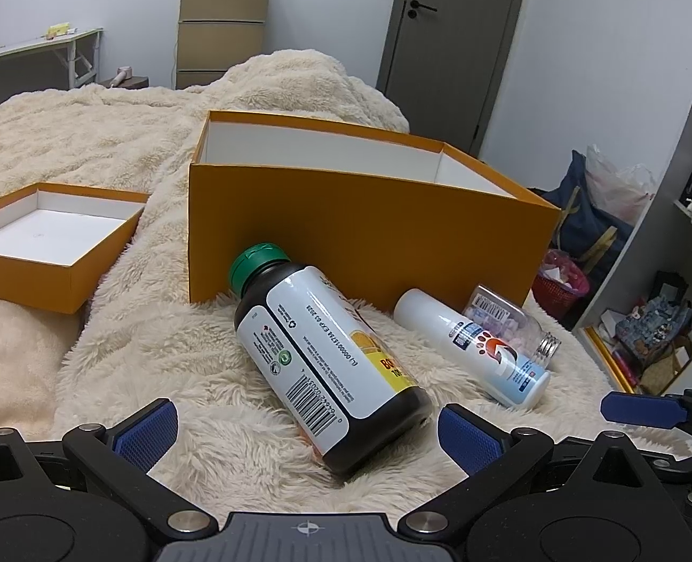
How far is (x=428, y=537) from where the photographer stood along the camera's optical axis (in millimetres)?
55

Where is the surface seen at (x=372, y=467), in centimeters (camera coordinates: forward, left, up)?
(17.6, -1.4, -8.7)

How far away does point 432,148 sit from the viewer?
1.571ft

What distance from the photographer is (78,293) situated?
12.13 inches

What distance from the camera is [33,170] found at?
2.093 ft

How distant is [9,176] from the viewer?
24.19 inches

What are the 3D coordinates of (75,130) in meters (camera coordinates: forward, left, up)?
(0.853, 0.710, 0.427)

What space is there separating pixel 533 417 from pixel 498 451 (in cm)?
15.6

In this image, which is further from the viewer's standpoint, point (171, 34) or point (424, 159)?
point (171, 34)

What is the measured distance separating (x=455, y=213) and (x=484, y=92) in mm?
2550

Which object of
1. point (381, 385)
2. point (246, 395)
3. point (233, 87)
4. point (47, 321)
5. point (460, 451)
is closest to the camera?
point (460, 451)

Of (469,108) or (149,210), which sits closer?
(149,210)

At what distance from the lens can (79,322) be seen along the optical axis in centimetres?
32.8

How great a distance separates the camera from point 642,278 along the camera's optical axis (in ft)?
3.939

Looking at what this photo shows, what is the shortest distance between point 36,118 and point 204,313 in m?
1.247

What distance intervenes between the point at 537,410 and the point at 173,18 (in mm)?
2322

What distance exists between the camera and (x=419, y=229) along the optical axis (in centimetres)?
27.5

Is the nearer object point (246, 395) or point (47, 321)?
point (246, 395)

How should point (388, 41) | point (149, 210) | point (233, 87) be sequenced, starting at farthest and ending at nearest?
point (388, 41)
point (233, 87)
point (149, 210)

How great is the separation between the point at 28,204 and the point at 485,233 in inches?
25.11

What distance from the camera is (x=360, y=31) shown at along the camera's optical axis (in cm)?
198.7

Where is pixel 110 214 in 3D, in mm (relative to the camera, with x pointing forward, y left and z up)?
(521, 345, 106)

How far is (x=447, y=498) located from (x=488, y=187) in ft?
1.228
